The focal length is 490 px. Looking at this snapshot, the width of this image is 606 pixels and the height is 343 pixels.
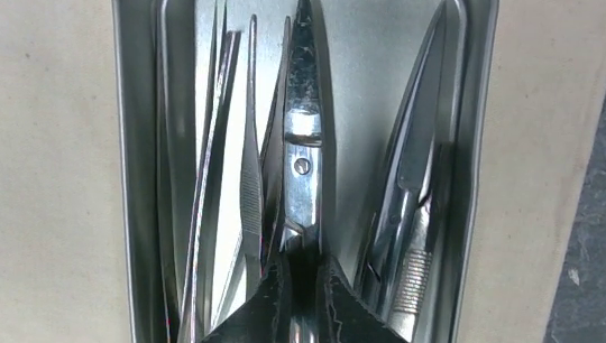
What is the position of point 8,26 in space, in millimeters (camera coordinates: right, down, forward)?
(-87, -42, 147)

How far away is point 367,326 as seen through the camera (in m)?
0.09

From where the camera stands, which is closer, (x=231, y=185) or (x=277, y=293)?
(x=277, y=293)

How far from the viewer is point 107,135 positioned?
150mm

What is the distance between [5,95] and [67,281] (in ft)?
0.20

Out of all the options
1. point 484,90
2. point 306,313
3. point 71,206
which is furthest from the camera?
point 71,206

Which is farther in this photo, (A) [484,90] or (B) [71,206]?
(B) [71,206]

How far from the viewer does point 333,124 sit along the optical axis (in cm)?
14.3

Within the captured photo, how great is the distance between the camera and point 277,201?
0.452ft

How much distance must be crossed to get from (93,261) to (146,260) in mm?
22

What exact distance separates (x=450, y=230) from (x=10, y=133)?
5.49 inches

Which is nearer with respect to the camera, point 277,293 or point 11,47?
point 277,293

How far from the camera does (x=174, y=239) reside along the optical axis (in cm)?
15.4

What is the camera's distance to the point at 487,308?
0.488 feet

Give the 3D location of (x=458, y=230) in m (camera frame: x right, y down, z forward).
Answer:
(0.047, 0.018, 0.144)

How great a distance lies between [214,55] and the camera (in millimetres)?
143

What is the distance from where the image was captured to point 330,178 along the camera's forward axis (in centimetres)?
14.5

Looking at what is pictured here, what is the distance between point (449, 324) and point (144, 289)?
98 millimetres

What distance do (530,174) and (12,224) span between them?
16.3 centimetres

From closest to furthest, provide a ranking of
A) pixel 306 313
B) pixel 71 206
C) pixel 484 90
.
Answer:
pixel 306 313
pixel 484 90
pixel 71 206

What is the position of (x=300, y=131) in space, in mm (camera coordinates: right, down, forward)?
(-1, -10, 130)

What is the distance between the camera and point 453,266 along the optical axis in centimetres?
14.7

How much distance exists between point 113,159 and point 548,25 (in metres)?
0.13
